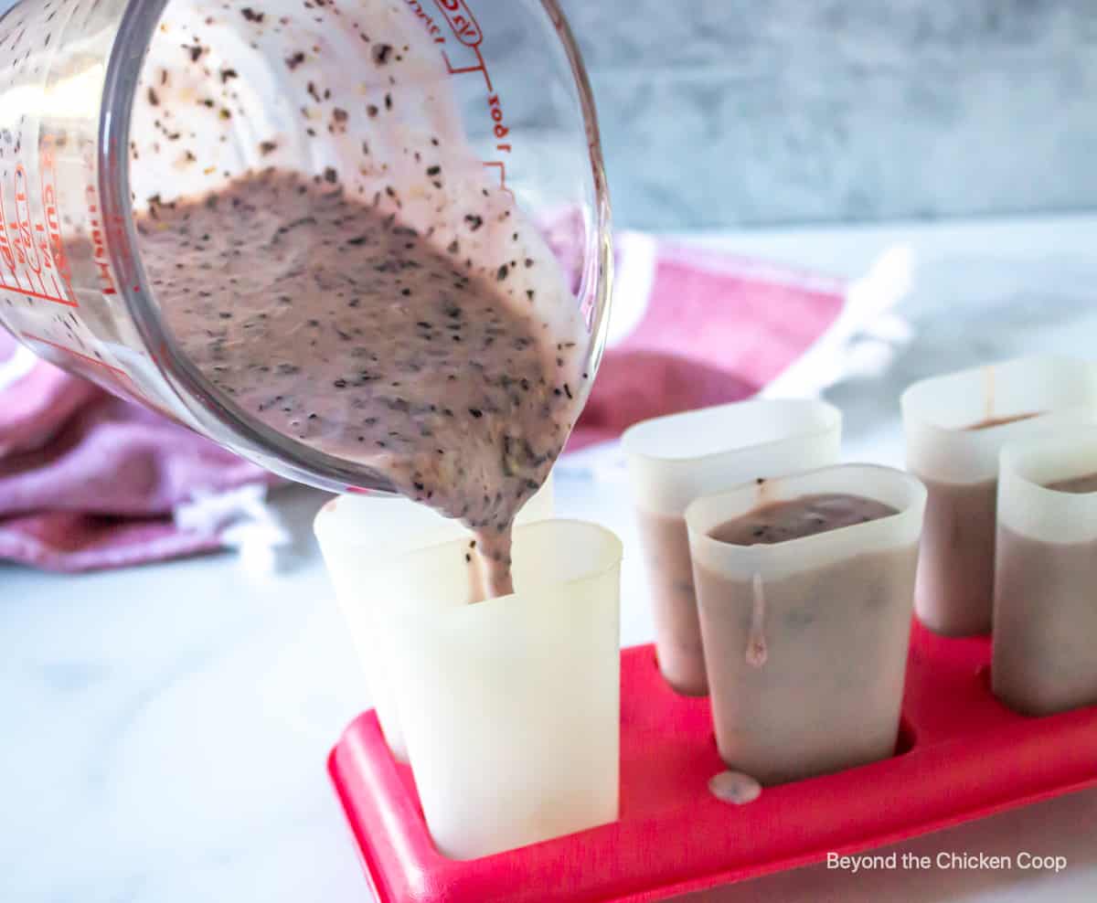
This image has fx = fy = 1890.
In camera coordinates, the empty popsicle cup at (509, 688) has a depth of 0.430 meters.
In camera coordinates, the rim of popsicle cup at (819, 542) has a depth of 0.435 meters.
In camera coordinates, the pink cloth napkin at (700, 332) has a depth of 0.744 meters.
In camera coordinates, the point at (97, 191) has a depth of 0.374 meters.
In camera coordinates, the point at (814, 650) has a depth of 0.447 meters.
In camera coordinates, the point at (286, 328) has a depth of 0.437 meters.
